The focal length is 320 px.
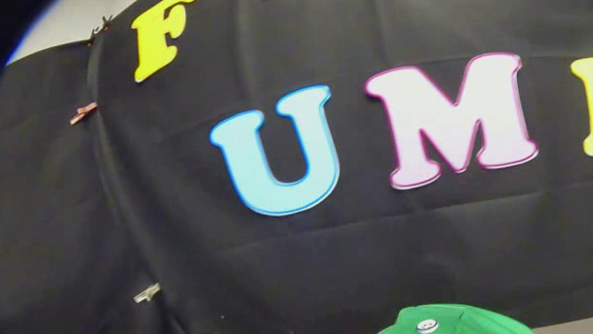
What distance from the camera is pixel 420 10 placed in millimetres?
623

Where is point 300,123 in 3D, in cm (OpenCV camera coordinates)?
(0.4, -11.6, 73.8)

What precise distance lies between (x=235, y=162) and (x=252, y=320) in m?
0.543

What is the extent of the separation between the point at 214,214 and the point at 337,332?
0.520 meters

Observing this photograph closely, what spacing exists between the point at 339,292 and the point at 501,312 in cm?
46.9

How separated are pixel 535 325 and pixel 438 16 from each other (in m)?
1.027

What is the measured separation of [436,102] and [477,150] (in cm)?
15.6

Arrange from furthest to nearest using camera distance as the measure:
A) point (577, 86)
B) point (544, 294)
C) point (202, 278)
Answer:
1. point (202, 278)
2. point (544, 294)
3. point (577, 86)

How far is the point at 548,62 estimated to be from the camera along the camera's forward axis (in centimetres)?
53.5

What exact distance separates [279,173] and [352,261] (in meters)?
0.308

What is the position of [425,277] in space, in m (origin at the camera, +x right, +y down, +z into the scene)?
(0.315, 0.319, 0.698)

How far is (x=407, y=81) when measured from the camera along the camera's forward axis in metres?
0.653

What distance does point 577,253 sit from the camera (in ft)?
1.803

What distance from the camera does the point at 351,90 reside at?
2.275 ft

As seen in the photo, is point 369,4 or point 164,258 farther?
point 164,258

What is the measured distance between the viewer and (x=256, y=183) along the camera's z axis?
0.792 m

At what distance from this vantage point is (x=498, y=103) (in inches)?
23.35

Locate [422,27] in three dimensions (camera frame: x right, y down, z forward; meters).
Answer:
(0.243, -0.381, 0.627)

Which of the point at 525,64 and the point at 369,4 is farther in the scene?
the point at 369,4

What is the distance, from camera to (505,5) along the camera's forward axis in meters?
0.551

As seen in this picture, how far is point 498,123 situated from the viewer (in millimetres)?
599

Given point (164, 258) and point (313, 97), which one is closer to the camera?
point (313, 97)

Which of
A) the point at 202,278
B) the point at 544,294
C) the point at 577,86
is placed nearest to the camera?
the point at 577,86
